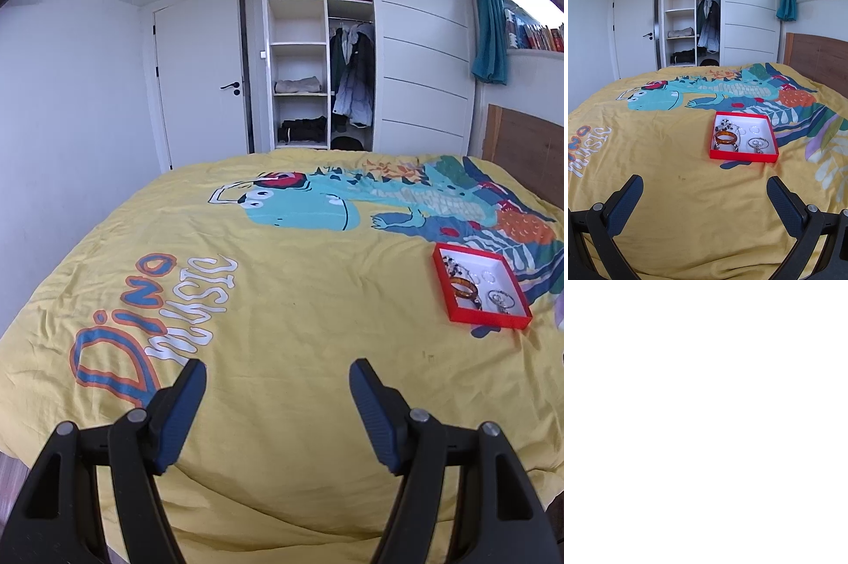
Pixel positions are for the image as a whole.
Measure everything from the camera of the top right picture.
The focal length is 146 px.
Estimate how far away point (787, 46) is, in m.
1.165
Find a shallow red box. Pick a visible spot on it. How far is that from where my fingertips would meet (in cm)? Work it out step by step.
Where the fingertips would meet: at (706, 174), depth ≈ 12.9 cm
Shallow red box: at (743, 157), depth ≈ 39.9 cm
Forward = object depth − fingertip depth = 39.9 − 12.9 = 27.0 cm
Right of the fingertips ≈ 10.6 cm
Down from the fingertips ≈ 2.7 cm
Distance = √(forward² + right² + down²) = √(27.0² + 10.6² + 2.7²) = 29.1 cm
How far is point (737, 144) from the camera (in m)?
0.464
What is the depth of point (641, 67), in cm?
198.3
